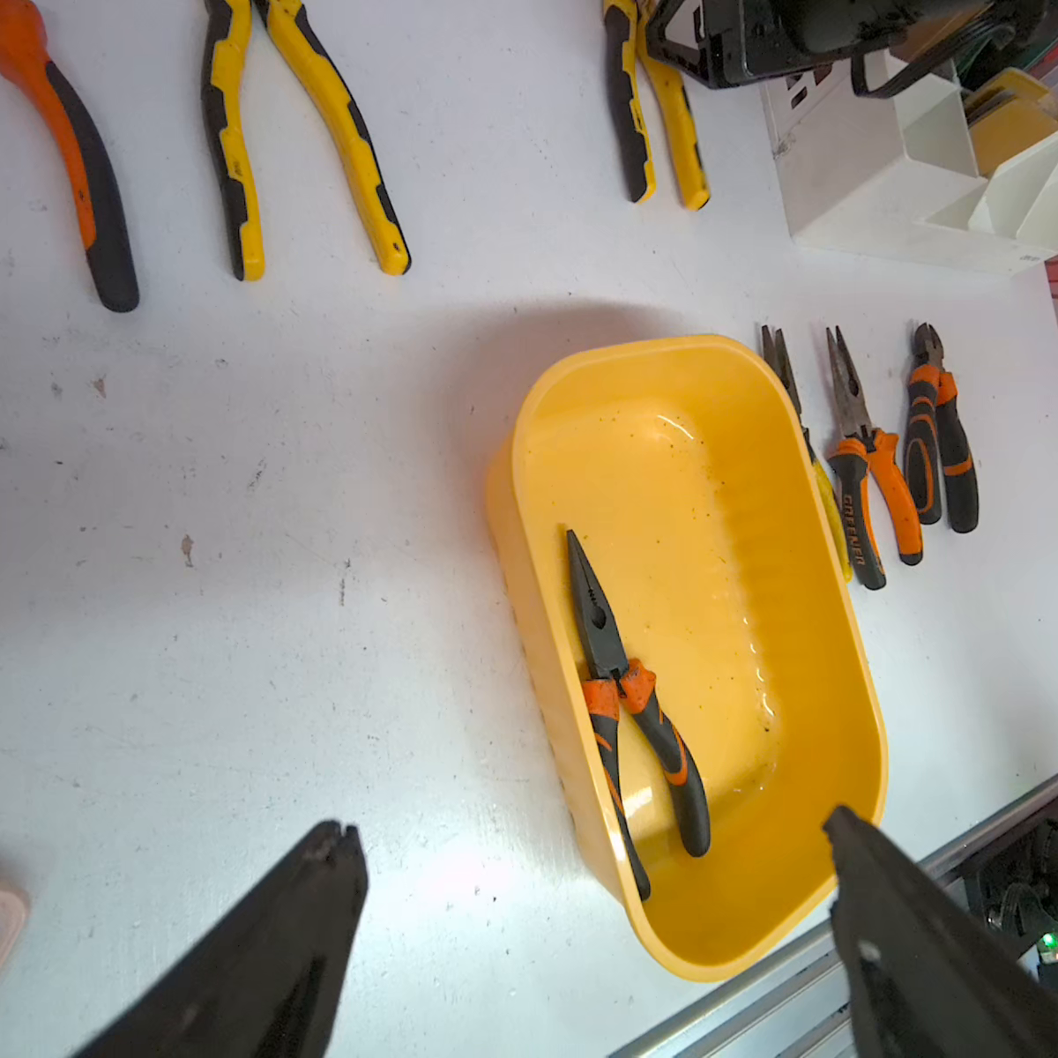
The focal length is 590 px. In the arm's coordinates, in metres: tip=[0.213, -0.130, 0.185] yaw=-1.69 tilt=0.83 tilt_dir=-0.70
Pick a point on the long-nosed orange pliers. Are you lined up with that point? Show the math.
Long-nosed orange pliers: pixel (643, 687)
Going straight down, the gripper lands at: (366, 729)
Offset right in the image ~ 0.121 m
Offset up in the image ~ 0.014 m
Image right, in the arm's axes = (cos(yaw), sin(yaw)) = (cos(-1.69), sin(-1.69)) = (-0.119, -0.993)
Image up, in the arm's axes = (-sin(yaw), cos(yaw)) = (0.993, -0.119)
Move = offset right * image right + offset up * image up = 0.121 * (-0.119, -0.993) + 0.014 * (0.993, -0.119) = (0.000, -0.122) m
Target = tip + move = (0.213, -0.130) + (0.000, -0.122) = (0.213, -0.252) m
Distance to move = sqrt(0.000**2 + (-0.122)**2) = 0.122 m
Lined up (within 0.02 m)? 0.122 >= 0.02, so no
